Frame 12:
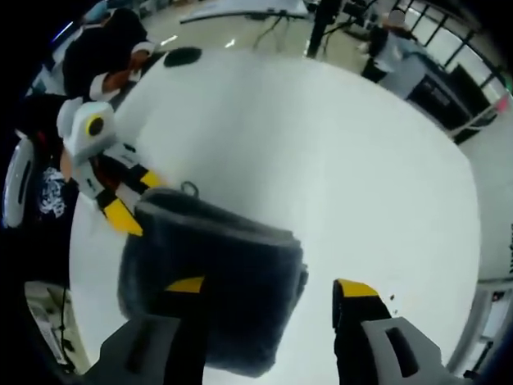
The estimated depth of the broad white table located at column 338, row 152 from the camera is 0.233m.
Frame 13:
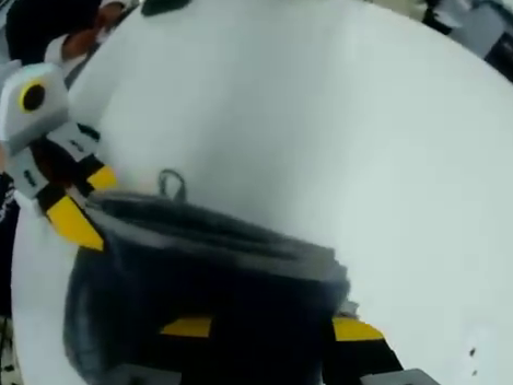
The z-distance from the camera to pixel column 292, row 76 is 0.212m.
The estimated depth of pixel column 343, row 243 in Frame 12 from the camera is 0.195m.
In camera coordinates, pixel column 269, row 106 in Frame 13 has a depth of 0.203m.
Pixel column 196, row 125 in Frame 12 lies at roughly 0.240m from the camera.
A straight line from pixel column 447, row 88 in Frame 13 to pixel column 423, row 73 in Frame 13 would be 0.042m long.
